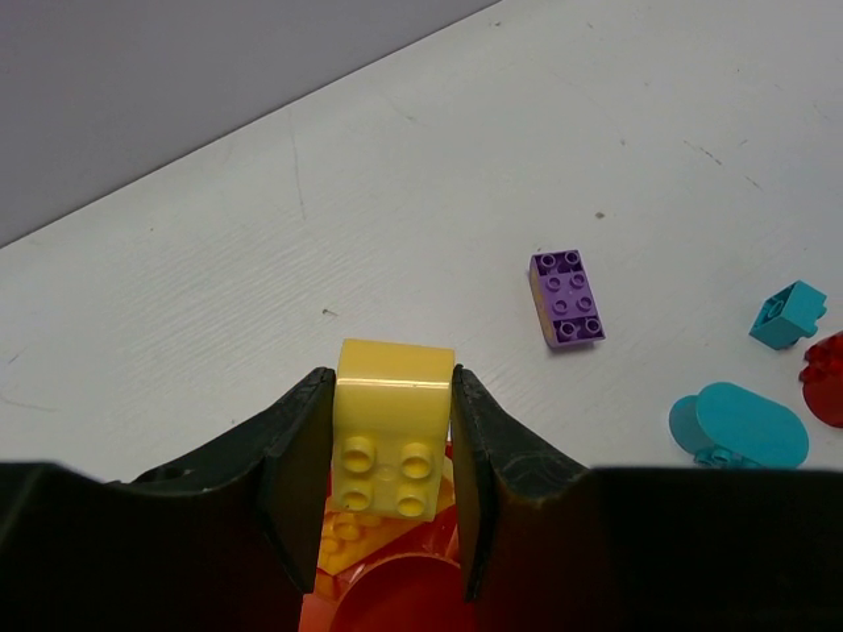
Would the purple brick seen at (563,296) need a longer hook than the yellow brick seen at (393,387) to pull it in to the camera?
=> Yes.
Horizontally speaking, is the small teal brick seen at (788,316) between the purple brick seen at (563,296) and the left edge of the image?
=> No.
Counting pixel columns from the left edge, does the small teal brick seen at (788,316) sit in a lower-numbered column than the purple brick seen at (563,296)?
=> No.
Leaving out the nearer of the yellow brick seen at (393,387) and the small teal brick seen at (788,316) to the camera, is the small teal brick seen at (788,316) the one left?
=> Yes.
